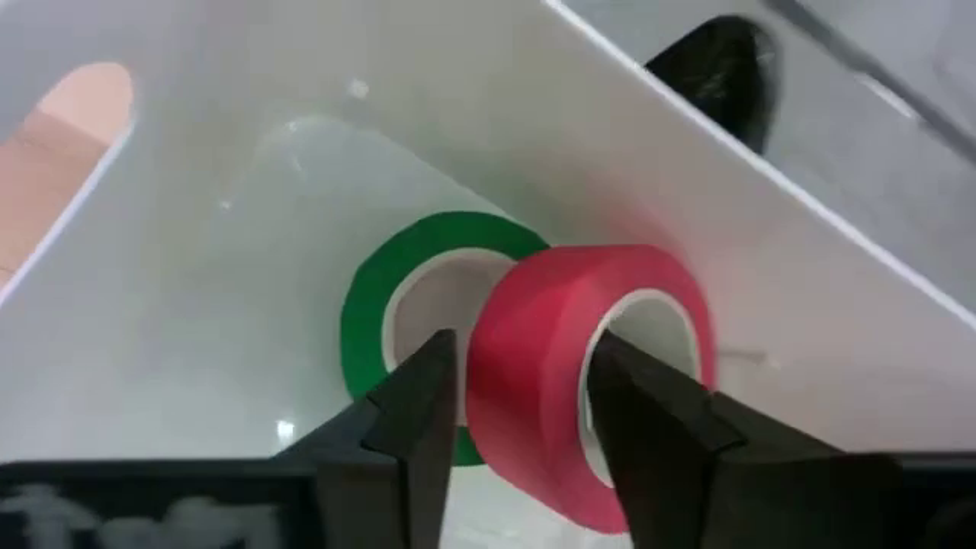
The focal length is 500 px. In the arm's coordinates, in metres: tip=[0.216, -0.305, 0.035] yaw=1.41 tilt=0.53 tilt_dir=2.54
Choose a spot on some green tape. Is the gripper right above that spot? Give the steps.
Green tape: at (449, 231)
Where the gripper would land: (533, 359)
Offset right in the picture ≈ -0.016 m
Offset up in the picture ≈ 0.031 m
Picture right, in the arm's axes = (cos(yaw), sin(yaw)) = (cos(1.41), sin(1.41)) = (0.160, 0.987)
Picture up, in the arm's axes = (-sin(yaw), cos(yaw)) = (-0.987, 0.160)
Move = offset right × picture right + offset up × picture up = -0.016 × (0.160, 0.987) + 0.031 × (-0.987, 0.160) = (-0.033, -0.011) m
Goal = tip + move = (0.216, -0.305) + (-0.033, -0.011) = (0.183, -0.316) m
Length of the move = √((-0.033)² + (-0.011)²) = 0.035 m
Lined up (within 0.02 m)? 0.035 ≥ 0.02, so no
